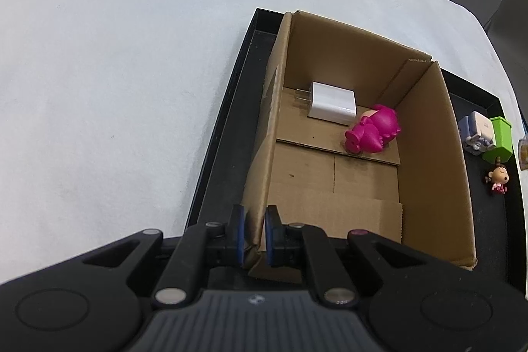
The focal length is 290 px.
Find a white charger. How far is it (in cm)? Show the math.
Pixel: (332, 104)
Edges: (296, 95), (355, 109)
Size in the image = √((355 − 296)² + (109 − 95)²) = 61 px
Actual size ≈ 5.9 cm
Distance = focal length × actual size ÷ size in the image = 290 × 5.9 ÷ 61 = 28.0 cm
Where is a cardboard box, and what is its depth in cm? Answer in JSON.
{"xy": [407, 193], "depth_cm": 23.7}
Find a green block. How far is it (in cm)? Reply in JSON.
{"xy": [502, 128], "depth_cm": 27.7}
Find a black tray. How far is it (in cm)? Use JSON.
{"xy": [498, 216], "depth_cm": 26.5}
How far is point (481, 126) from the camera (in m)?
0.274
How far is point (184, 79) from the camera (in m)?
0.284
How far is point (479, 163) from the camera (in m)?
0.295
